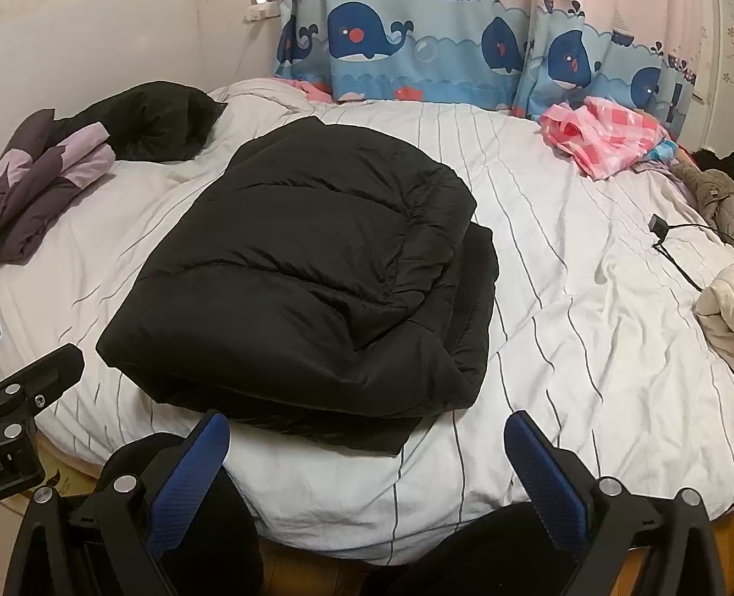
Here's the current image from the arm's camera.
The distance from the camera to the spot at (638, 410) comes out to 24 centimeters.
Weighing the spot at (182, 163) against the spot at (586, 444) for camera distance, the nearer is the spot at (586, 444).
Of the spot at (306, 410) and the spot at (348, 155), the more distant from the viewpoint is the spot at (348, 155).
Measured from the camera, the spot at (185, 243) is 23 centimeters away.
From the lens, the spot at (458, 477) is about 23 centimeters away.
As the crow flies, the spot at (182, 163) to the spot at (586, 444) is 93 centimeters.
